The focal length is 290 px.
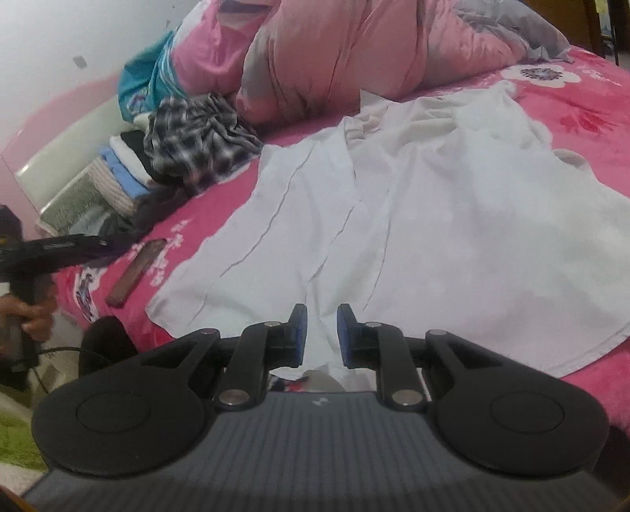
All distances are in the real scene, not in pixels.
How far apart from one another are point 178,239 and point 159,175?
229 millimetres

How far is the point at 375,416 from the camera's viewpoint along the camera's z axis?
5.3cm

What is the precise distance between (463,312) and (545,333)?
0.062m

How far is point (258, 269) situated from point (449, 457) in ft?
0.981

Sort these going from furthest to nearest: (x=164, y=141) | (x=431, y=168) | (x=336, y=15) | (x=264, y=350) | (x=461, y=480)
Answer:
(x=164, y=141) → (x=336, y=15) → (x=431, y=168) → (x=264, y=350) → (x=461, y=480)

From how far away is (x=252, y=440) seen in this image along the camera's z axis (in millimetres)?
46

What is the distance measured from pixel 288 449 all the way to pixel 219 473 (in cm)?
1.4

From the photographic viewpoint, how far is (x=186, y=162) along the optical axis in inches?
24.59

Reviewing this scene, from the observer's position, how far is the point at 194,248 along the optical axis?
1.428ft

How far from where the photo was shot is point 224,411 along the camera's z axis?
0.055 metres

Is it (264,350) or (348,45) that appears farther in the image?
(348,45)

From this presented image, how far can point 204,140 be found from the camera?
632 mm

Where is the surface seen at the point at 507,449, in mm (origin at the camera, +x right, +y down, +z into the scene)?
(35, 37, 37)

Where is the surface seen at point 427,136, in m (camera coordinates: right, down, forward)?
(0.173, -0.190, 0.427)

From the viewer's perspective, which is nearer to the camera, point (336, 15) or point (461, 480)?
point (461, 480)

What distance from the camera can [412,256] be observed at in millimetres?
243

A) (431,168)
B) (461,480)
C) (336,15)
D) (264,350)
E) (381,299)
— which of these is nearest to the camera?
(461,480)

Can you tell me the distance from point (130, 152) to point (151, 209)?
0.213m

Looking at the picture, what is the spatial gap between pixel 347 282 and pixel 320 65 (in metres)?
0.502

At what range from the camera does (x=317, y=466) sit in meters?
0.040

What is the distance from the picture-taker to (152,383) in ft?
0.188

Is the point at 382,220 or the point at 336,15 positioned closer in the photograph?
the point at 382,220

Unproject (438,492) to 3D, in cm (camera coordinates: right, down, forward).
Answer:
(1.9, 3.8, 3.2)
